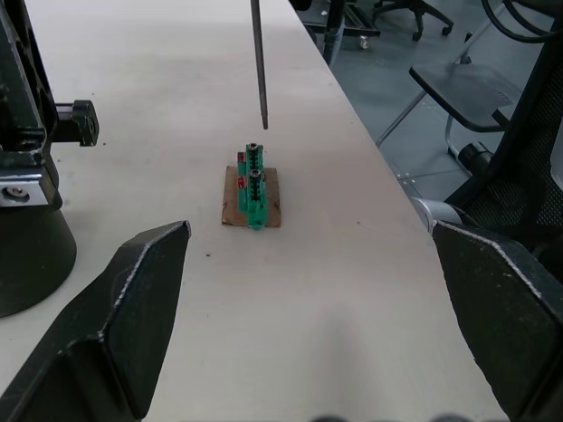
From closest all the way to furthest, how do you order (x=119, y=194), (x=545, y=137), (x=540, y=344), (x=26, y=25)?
(x=540, y=344) → (x=26, y=25) → (x=119, y=194) → (x=545, y=137)

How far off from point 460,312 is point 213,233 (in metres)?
0.111

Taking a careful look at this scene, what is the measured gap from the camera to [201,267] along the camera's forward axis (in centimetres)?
15.2

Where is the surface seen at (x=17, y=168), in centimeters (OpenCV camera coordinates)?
(-7.0, -1.1, 9.3)

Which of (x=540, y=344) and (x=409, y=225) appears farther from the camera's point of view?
(x=409, y=225)

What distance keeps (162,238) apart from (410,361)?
0.334ft

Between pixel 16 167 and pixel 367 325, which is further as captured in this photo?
pixel 367 325

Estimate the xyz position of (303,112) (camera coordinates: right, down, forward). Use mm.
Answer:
(15, -67, 243)

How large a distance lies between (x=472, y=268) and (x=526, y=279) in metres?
0.015

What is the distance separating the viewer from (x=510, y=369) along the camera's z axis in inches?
2.65

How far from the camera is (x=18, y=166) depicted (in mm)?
93

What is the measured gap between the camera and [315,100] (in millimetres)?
258

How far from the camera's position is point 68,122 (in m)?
0.112

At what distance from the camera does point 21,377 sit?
0.053 metres

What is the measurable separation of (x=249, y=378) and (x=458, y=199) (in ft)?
1.868

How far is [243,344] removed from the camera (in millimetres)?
130

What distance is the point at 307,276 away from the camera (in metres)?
0.153

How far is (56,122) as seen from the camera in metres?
0.106

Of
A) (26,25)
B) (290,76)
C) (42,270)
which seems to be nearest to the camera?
(26,25)

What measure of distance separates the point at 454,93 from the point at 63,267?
1.101 metres

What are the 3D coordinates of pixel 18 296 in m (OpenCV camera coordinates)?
(-0.092, 0.030, 0.124)

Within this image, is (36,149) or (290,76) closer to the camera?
(36,149)
